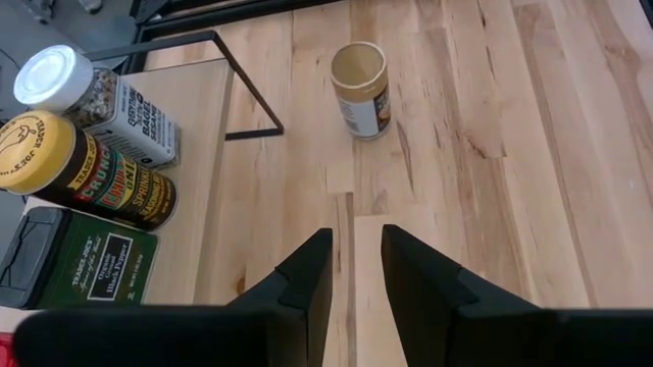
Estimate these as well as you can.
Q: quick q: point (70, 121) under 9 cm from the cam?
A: No
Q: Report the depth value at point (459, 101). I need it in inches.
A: About 16.3 in
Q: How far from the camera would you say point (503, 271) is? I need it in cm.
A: About 33.4 cm
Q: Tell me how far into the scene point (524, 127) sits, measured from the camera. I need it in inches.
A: About 15.1 in
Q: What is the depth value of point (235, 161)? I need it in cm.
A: About 45.6 cm
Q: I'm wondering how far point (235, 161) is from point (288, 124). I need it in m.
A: About 0.089 m
